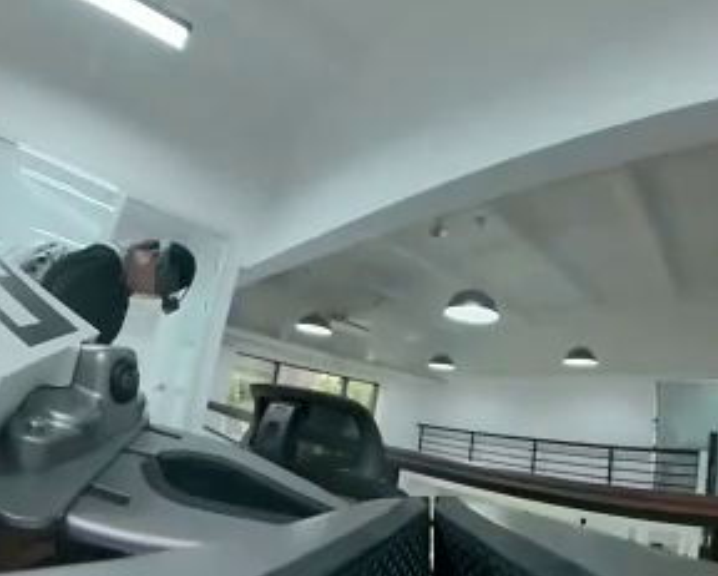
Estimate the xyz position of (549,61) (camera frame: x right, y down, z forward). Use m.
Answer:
(0.963, -1.234, 1.685)

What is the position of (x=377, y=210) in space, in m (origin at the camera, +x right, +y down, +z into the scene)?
(0.109, -0.479, 2.321)

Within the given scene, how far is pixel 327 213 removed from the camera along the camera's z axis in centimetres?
281.7

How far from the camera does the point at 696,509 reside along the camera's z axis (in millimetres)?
672

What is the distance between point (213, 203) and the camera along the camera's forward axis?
3.87m

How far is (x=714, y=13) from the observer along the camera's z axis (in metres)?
1.01

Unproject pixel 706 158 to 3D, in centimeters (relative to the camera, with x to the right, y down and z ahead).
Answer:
(321.0, -131.8, 257.2)

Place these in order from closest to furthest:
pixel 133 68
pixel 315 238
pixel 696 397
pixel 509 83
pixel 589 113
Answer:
pixel 589 113, pixel 509 83, pixel 315 238, pixel 133 68, pixel 696 397

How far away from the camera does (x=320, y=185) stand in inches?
128.34

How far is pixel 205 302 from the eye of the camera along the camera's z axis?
3700mm

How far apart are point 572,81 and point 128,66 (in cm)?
394.5

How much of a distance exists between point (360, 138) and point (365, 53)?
2.533 ft

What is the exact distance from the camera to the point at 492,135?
70.08 inches

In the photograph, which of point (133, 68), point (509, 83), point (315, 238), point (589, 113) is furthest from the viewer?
point (133, 68)

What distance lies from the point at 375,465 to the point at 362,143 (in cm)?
269.8

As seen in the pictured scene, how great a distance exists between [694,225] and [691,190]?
69.2 centimetres

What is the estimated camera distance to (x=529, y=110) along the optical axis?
164.7 cm

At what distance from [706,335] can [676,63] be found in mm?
6065

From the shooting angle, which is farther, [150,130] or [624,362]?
[624,362]

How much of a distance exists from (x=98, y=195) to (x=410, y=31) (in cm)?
304.1

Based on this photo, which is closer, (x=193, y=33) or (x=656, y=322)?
(x=193, y=33)

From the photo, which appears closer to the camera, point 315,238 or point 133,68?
point 315,238

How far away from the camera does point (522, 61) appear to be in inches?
72.97
